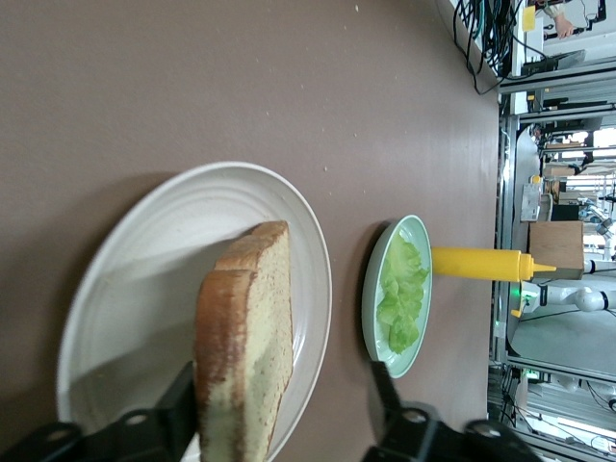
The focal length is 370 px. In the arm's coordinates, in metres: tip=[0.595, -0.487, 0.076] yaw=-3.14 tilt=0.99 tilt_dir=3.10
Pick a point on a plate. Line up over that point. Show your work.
Plate: pixel (144, 260)
Spot straight below the gripper: (269, 369)
Offset right in the picture ≈ -0.017 m
Offset up in the picture ≈ 0.048 m
Picture right, in the arm's axes = (cos(yaw), sin(yaw)) = (cos(-3.14), sin(-3.14)) = (-1.000, -0.002)
Picture up, in the arm's axes = (-sin(yaw), cos(yaw)) = (0.002, -1.000)
Move = offset right × picture right + offset up × picture up = -0.017 × (-1.000, -0.002) + 0.048 × (0.002, -1.000) = (0.017, -0.048) m
Target = tip + move = (0.595, -0.487) + (0.017, -0.048) = (0.612, -0.535) m
Length of the move = √(0.017² + (-0.048)²) = 0.051 m
Lined up already (within 0.02 m)? 0.051 ≥ 0.02, so no
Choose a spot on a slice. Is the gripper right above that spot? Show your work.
Slice: pixel (252, 327)
Spot straight below the gripper: (269, 369)
Offset right in the picture ≈ -0.030 m
Offset up in the picture ≈ 0.034 m
Picture right, in the arm's axes = (cos(yaw), sin(yaw)) = (cos(-3.14), sin(-3.14)) = (-1.000, -0.002)
Picture up, in the arm's axes = (-sin(yaw), cos(yaw)) = (0.002, -1.000)
Move = offset right × picture right + offset up × picture up = -0.030 × (-1.000, -0.002) + 0.034 × (0.002, -1.000) = (0.030, -0.034) m
Target = tip + move = (0.595, -0.487) + (0.030, -0.034) = (0.625, -0.521) m
Length of the move = √(0.030² + (-0.034)²) = 0.045 m
Lined up (within 0.02 m)? 0.045 ≥ 0.02, so no
